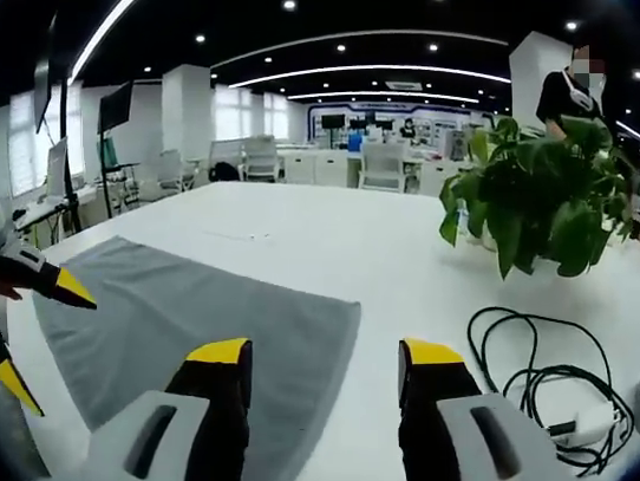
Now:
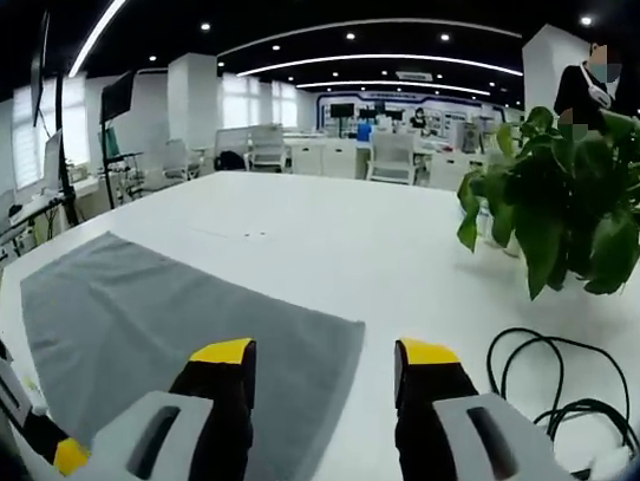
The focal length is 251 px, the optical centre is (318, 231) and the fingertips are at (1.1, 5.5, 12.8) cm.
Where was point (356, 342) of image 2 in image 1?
[354, 319]
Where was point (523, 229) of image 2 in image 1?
[495, 222]
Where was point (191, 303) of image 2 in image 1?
[208, 292]
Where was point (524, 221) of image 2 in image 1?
[496, 215]
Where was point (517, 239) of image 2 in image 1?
[489, 230]
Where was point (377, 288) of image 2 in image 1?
[370, 278]
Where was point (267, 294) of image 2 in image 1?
[272, 283]
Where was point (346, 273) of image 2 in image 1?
[342, 266]
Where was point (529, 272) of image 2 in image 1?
[499, 257]
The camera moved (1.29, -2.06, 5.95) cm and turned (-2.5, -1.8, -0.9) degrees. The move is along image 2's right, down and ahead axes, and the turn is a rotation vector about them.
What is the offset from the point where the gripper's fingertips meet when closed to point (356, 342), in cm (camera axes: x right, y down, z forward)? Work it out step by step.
Same point in image 1: (354, 319)
Lens distortion: too large to triangulate
Depth by eye ≈ 25.1 cm
Right of the camera ≈ 4.1 cm
Down from the camera ≈ 12.1 cm
Offset = (right, down, depth) − fingertips = (4.1, 12.1, 25.1) − (1.1, 5.5, 12.8) = (3.0, 6.6, 12.3) cm
If I closed now, would that point be between the fingertips? no
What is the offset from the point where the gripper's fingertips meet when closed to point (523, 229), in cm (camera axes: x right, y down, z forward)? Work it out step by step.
Same point in image 1: (495, 222)
Lens distortion: too large to triangulate
Depth by eye ≈ 22.8 cm
Right of the camera ≈ 24.8 cm
Down from the camera ≈ -0.2 cm
Offset = (right, down, depth) − fingertips = (24.8, -0.2, 22.8) − (1.1, 5.5, 12.8) = (23.7, -5.7, 10.0) cm
If I closed now, would that point be between the fingertips? no
